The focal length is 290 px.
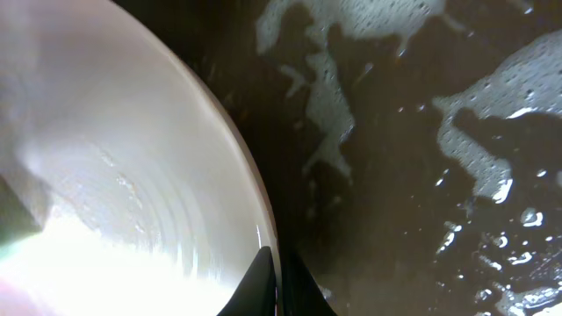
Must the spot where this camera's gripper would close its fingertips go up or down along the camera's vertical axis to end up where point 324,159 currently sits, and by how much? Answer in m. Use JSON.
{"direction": "up", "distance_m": 0.034}

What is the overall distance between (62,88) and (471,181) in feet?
0.479

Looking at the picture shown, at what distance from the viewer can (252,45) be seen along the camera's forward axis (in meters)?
0.085

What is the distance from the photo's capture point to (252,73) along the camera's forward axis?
87 millimetres

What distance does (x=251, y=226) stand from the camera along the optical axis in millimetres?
99

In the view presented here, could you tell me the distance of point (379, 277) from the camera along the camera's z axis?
9.1cm

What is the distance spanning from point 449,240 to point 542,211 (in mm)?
23

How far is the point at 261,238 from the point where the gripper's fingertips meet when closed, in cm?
1.0

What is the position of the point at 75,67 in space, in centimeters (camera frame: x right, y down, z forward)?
(-7.7, -3.4, 10.7)

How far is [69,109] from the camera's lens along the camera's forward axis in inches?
4.49

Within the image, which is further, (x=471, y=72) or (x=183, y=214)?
(x=183, y=214)

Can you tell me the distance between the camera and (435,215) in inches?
3.16

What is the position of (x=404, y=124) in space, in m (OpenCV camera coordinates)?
(0.034, -0.009, 0.077)

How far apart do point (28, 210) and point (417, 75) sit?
17.7cm

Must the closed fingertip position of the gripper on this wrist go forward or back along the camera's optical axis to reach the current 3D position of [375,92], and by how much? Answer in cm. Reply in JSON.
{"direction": "back", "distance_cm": 1.8}

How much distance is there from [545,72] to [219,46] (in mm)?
84

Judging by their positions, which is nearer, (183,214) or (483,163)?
(483,163)

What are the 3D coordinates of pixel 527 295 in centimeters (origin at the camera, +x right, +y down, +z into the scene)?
(6.8, 3.8, 7.8)

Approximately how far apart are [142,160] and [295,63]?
0.068 metres

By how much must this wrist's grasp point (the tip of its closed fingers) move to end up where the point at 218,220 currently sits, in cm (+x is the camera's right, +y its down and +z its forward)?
(-2.2, -1.2, 0.9)

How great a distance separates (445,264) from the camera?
8.3 centimetres

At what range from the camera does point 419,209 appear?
3.20 inches

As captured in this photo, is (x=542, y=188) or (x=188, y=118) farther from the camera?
(x=188, y=118)

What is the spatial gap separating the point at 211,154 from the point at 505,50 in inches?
3.36

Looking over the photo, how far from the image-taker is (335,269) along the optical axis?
9.5cm
